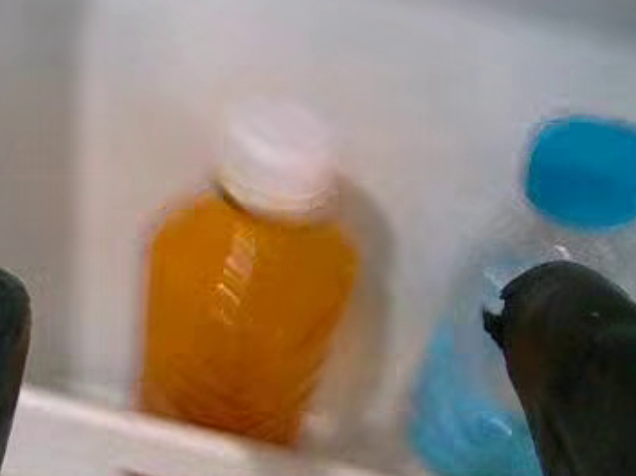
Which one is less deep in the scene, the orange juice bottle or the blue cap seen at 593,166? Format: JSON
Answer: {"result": "blue cap"}
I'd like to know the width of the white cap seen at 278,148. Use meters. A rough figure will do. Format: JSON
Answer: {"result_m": 0.03}
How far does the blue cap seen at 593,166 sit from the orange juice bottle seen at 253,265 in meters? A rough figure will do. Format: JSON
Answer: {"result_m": 0.09}
